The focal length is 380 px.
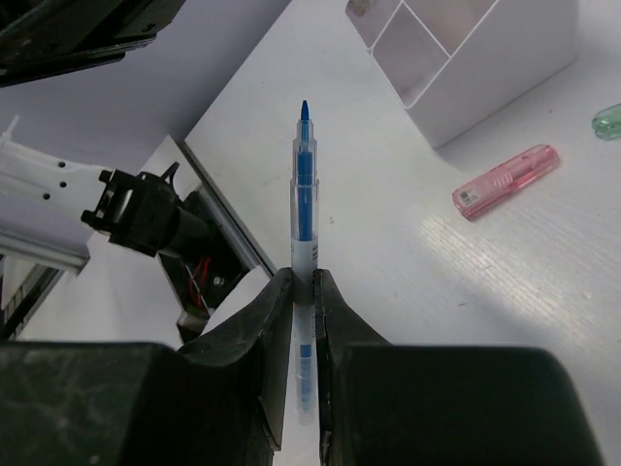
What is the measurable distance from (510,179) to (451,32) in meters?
0.165

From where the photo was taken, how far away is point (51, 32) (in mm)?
93

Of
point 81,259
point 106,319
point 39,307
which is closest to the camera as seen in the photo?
point 106,319

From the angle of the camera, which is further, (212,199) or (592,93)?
(212,199)

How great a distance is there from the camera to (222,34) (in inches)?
26.16

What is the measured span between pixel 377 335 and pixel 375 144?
356mm

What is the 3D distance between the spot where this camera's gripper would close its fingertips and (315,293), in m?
0.034

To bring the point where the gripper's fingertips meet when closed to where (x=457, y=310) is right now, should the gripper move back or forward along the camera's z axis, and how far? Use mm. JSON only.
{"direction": "forward", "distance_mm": 153}

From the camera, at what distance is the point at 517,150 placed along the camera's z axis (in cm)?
32.1

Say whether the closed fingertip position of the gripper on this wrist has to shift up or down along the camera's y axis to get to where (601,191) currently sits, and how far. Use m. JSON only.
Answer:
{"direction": "up", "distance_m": 0.047}

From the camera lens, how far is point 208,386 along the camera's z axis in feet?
0.137

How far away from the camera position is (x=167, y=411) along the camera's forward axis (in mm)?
32

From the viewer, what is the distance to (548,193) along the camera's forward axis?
0.964 feet

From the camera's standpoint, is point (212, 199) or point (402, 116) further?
point (212, 199)

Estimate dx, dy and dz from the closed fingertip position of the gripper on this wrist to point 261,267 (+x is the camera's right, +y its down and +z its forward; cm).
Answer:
(-6.1, 2.4, 29.2)

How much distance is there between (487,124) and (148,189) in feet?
1.151

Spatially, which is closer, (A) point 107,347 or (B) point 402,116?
(A) point 107,347

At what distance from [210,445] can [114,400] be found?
17mm

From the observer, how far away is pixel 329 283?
125 millimetres

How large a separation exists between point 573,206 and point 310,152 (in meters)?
0.245

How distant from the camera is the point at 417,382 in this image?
0.104 feet

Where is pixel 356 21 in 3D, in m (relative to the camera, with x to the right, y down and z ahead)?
(0.043, -0.236, 0.429)

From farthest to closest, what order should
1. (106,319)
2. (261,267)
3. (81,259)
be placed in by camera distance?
(81,259), (106,319), (261,267)

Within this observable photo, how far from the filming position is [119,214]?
0.396 m

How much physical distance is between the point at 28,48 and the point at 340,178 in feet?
1.137

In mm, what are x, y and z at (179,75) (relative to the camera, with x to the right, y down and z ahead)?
(-246, -272, 664)

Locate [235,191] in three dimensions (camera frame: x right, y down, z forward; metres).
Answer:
(-0.117, -0.054, 0.534)
